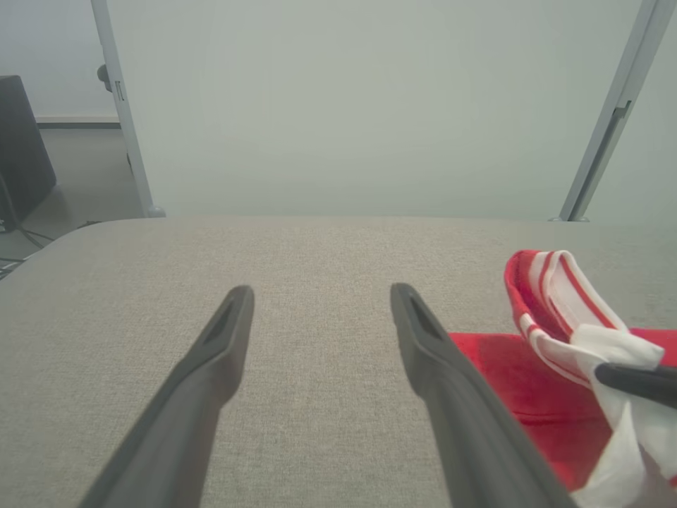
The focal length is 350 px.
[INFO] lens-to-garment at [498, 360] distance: 26cm
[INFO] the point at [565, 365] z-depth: 18cm
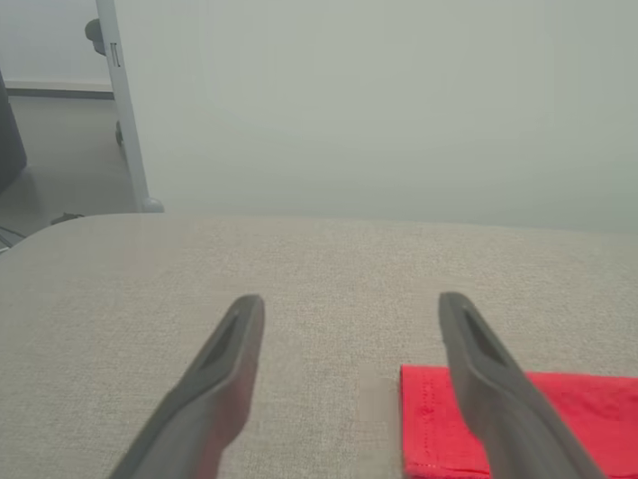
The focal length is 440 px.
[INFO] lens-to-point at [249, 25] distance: 71cm
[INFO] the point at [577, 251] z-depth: 43cm
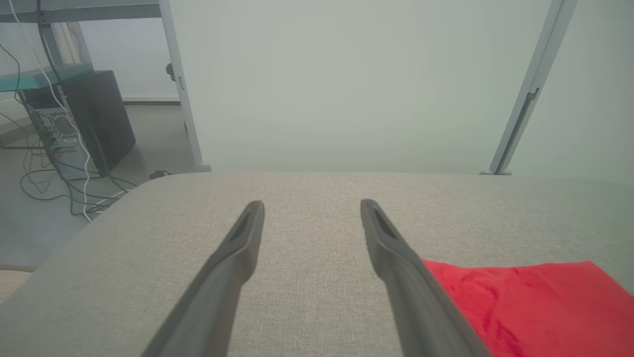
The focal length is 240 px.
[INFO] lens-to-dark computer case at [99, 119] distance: 120cm
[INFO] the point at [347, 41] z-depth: 62cm
